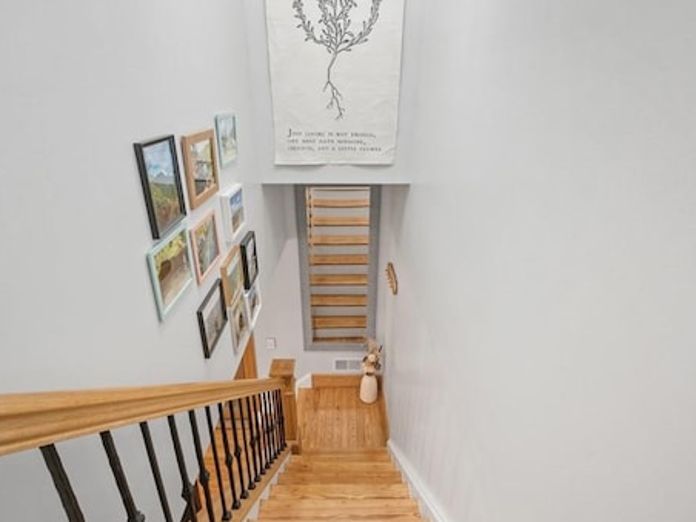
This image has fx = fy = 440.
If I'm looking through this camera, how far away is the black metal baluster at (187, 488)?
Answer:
1.63 m
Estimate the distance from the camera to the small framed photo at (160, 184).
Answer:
1.85 m
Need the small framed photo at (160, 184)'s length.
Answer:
0.39 m
